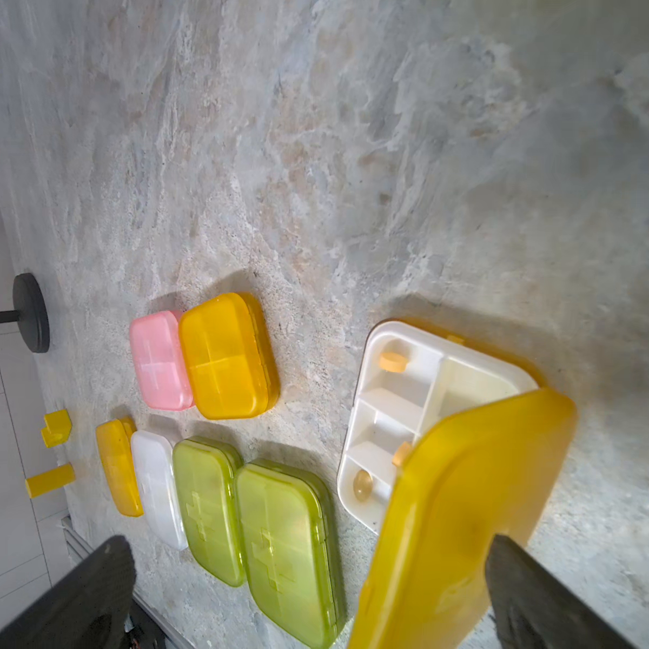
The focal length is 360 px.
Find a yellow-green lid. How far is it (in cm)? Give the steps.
Pixel: (205, 461)
Opposite edges: (207, 438), (209, 571)
Span in the image = √((209 - 207)² + (571 - 438)²) = 133 px
Physical span ≈ 9.9 cm
Depth = focal length × physical span / span in the image = 360 × 9.9 / 133 = 26.8 cm
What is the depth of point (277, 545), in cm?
21.8
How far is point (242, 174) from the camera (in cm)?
21.3
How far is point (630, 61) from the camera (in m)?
0.102
